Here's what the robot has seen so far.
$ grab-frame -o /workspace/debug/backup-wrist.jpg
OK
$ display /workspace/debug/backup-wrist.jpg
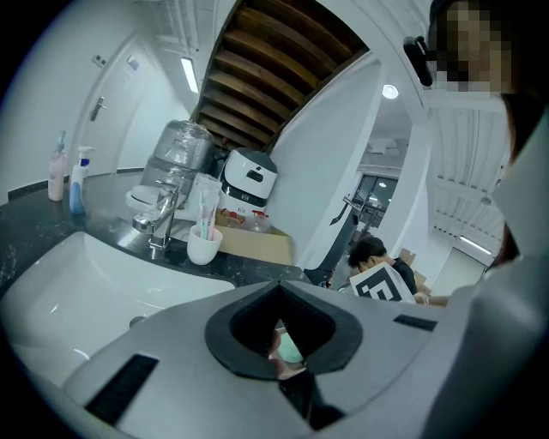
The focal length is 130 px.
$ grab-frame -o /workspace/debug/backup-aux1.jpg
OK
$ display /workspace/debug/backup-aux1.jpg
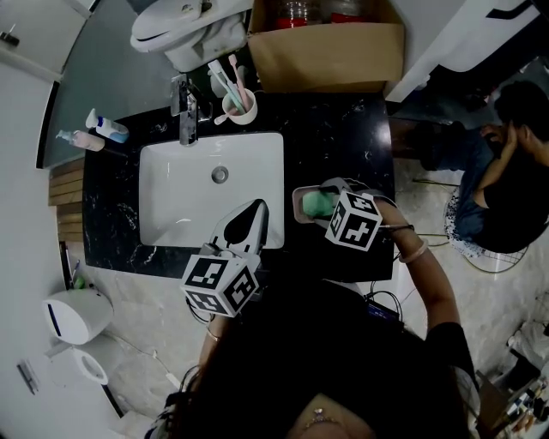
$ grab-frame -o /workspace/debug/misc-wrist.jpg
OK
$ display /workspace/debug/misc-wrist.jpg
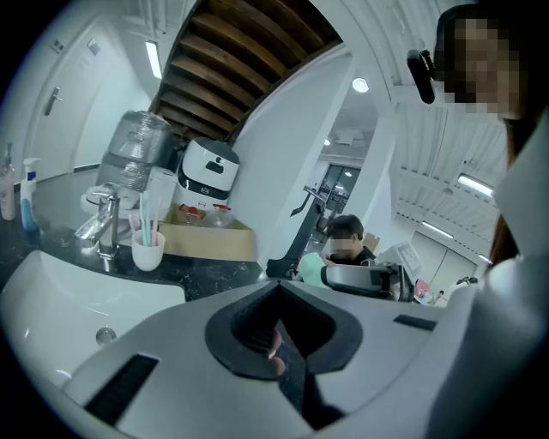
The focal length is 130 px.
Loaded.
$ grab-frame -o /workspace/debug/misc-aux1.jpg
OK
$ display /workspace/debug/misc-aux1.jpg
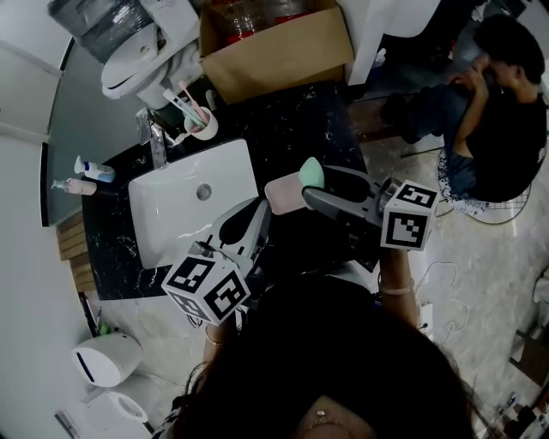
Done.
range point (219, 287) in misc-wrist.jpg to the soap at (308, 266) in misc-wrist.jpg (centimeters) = 27.7
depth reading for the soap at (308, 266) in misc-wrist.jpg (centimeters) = 16.2
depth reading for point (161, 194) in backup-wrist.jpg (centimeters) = 23.4
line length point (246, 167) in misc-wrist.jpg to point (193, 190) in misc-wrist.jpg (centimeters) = 59.7
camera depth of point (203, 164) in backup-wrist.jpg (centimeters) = 116.2
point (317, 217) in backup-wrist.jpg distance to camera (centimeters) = 81.9
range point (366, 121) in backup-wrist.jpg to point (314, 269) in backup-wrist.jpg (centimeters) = 135.2
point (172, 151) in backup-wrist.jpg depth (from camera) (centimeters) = 89.7
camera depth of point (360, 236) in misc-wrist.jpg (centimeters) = 72.1
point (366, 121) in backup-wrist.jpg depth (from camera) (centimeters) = 65.8
